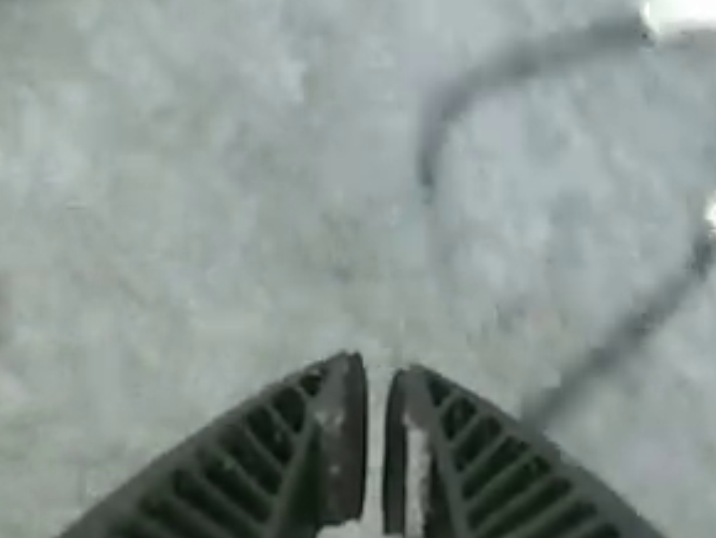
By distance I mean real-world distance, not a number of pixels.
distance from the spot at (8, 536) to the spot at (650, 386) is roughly fifteen centimetres
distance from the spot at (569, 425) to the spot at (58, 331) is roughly twelve centimetres
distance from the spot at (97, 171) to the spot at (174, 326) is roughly four centimetres
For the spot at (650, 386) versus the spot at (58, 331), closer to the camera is the spot at (58, 331).
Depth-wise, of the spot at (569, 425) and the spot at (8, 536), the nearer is the spot at (8, 536).
